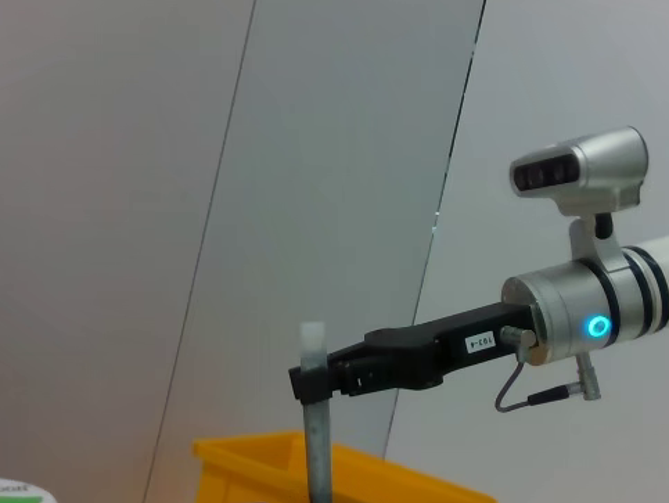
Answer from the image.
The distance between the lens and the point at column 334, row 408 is 88.3 centimeters.
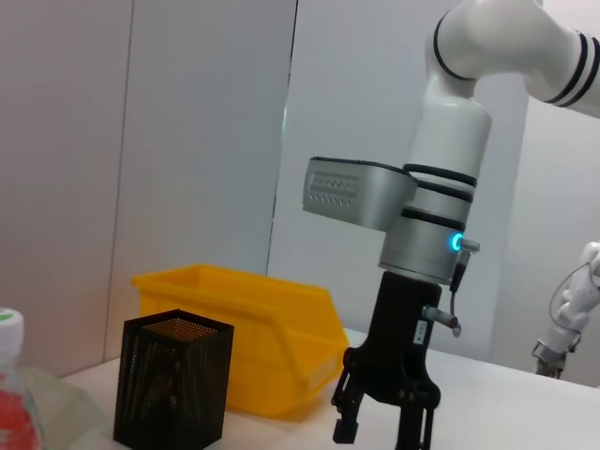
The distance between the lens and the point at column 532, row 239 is 247.3 centimeters.
